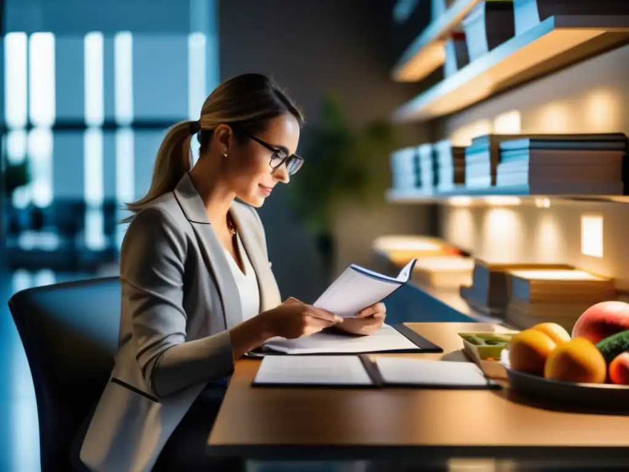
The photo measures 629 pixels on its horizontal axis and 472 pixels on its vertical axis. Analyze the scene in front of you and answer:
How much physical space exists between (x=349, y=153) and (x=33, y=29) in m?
6.48

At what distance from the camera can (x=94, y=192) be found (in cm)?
1057

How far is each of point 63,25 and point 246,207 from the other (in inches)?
334

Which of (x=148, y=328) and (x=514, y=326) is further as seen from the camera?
(x=514, y=326)

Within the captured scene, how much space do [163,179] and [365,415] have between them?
0.93m

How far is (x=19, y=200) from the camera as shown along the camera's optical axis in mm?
10539

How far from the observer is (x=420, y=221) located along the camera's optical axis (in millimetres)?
5312

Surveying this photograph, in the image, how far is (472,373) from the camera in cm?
136

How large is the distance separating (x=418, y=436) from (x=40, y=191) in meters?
10.4

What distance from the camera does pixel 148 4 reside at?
935 cm

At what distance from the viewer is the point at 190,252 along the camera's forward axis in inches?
65.6

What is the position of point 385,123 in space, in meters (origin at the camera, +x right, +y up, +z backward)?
(0.49, 0.78, -5.34)

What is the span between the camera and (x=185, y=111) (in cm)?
961

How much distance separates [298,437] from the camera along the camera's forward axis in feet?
3.31

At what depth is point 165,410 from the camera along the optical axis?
1.50 m

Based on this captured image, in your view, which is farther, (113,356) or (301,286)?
(301,286)

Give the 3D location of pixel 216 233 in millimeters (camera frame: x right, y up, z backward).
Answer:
(-231, 5, -1811)

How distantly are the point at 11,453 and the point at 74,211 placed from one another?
312 inches

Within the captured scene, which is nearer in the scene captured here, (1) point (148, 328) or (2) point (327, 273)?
(1) point (148, 328)

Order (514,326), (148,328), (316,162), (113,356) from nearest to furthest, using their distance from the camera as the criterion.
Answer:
(148,328) < (113,356) < (514,326) < (316,162)

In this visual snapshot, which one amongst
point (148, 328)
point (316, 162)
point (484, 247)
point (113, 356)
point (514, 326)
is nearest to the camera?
point (148, 328)

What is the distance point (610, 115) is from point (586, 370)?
1.27 m

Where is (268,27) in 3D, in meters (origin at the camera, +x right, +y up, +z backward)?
(-0.32, 1.46, -5.38)
